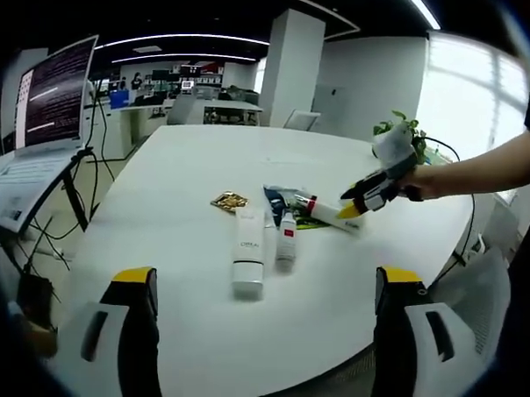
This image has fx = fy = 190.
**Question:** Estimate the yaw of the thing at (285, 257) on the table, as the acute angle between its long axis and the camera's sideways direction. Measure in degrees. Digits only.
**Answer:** 84

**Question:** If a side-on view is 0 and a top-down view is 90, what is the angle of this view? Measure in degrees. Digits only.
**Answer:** 33

